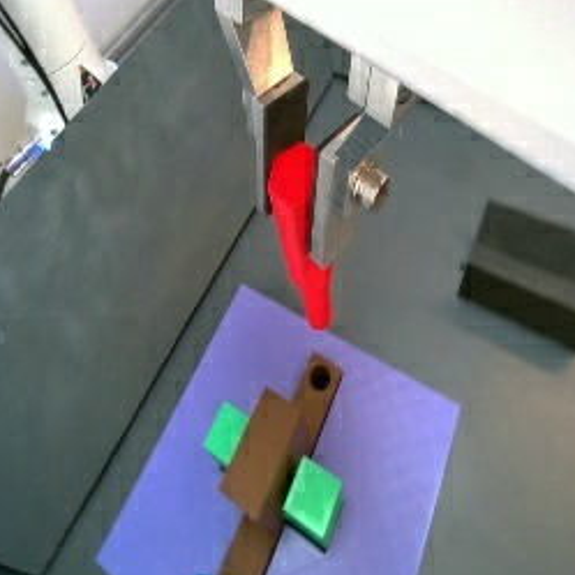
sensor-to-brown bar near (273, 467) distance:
23.2 cm.
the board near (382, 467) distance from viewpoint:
29.7 cm.
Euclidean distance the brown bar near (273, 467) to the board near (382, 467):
11.0 cm.
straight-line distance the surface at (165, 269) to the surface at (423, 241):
31.6 cm.
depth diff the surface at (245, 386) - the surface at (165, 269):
-8.7 cm.
